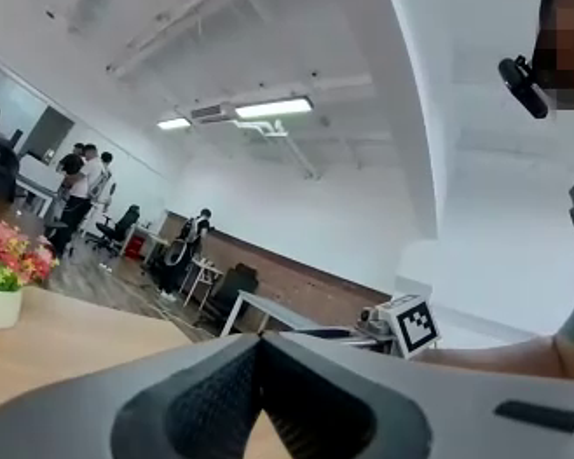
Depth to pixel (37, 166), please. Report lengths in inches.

Around 89.4 in.

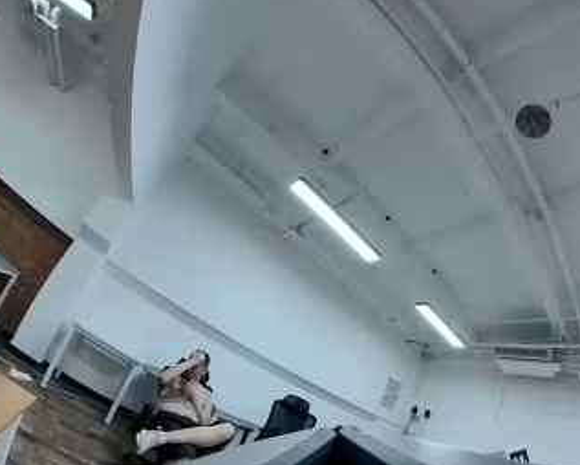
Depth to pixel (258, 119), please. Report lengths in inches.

Around 111.3 in.

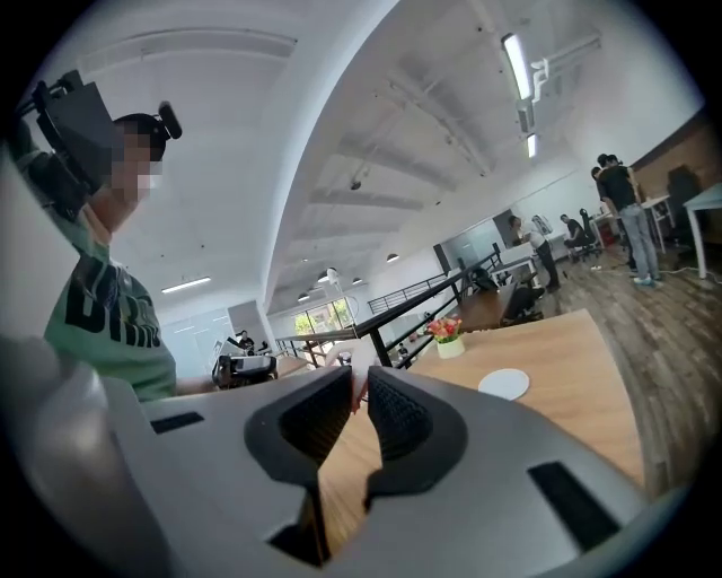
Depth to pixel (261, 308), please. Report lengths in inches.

Around 186.2 in.

